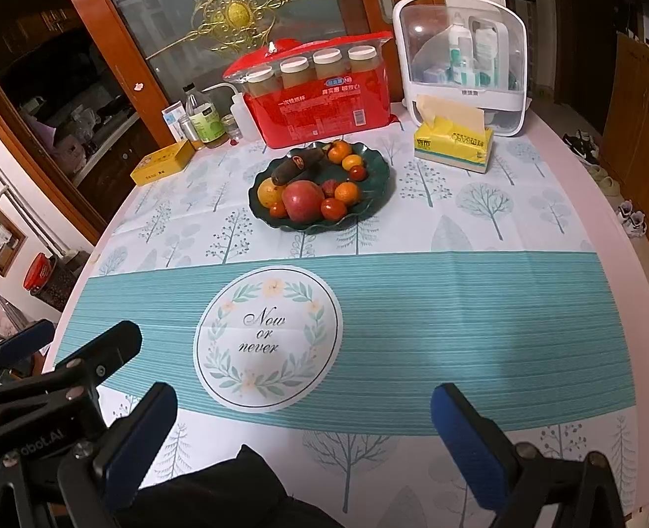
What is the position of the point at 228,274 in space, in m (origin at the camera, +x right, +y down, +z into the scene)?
(-0.144, 0.014, 0.440)

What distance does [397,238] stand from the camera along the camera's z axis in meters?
0.409

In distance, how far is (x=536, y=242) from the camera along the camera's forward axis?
1.159 feet

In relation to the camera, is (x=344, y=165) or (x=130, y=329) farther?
(x=344, y=165)

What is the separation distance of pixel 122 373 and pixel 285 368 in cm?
27.6

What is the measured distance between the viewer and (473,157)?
44.2 centimetres

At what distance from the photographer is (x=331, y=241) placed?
0.432 meters

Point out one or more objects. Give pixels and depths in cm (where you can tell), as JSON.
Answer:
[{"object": "bench", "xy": [599, 233]}, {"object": "green fruit plate", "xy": [377, 174], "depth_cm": 48.3}]

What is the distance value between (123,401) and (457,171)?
652 millimetres

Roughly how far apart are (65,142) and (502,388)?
190.3 cm

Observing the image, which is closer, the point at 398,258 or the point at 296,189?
the point at 398,258

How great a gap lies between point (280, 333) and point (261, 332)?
27mm

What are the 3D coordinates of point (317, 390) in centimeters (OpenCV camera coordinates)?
(-0.7, 13.5, 30.4)

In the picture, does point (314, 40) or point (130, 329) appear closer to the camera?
point (130, 329)

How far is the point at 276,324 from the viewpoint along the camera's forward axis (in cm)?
36.7

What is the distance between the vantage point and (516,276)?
0.331 metres

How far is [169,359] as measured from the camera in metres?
0.367

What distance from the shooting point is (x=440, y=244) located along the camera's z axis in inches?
15.26
